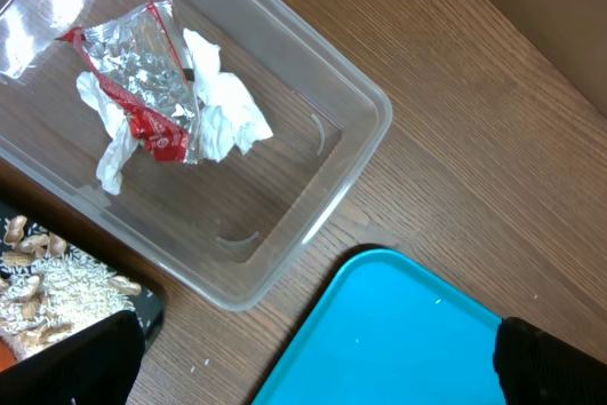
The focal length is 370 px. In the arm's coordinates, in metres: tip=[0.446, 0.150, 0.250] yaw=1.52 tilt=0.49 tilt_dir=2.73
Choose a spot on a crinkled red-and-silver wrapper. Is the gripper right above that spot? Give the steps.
Crinkled red-and-silver wrapper: pixel (132, 49)
Going straight down, the gripper lands at: (268, 236)
Error right in the image ≈ -0.104 m
Error up in the image ≈ 0.143 m
Image right, in the arm's axes = (cos(yaw), sin(yaw)) = (cos(1.52), sin(1.52)) = (0.051, 0.999)
Image up, in the arm's axes = (-sin(yaw), cos(yaw)) = (-0.999, 0.051)
Move = error right × image right + error up × image up = -0.104 × (0.051, 0.999) + 0.143 × (-0.999, 0.051) = (-0.148, -0.097) m
New position = tip + move = (0.446, 0.150) + (-0.148, -0.097) = (0.298, 0.053) m
Distance to move = √((-0.148)² + (-0.097)²) = 0.177 m
Lined up (within 0.02 m)? 0.177 ≥ 0.02, so no
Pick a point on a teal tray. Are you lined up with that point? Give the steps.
Teal tray: pixel (391, 346)
Going straight down, the gripper lands at: (268, 236)
Error right in the image ≈ 0.121 m
Error up in the image ≈ -0.109 m
Image right, in the arm's axes = (cos(yaw), sin(yaw)) = (cos(1.52), sin(1.52)) = (0.051, 0.999)
Image up, in the arm's axes = (-sin(yaw), cos(yaw)) = (-0.999, 0.051)
Move = error right × image right + error up × image up = 0.121 × (0.051, 0.999) + (-0.109) × (-0.999, 0.051) = (0.115, 0.115) m
New position = tip + move = (0.446, 0.150) + (0.115, 0.115) = (0.561, 0.265) m
Distance to move = √(0.115² + 0.115²) = 0.163 m
Lined up (within 0.02 m)? 0.163 ≥ 0.02, so no
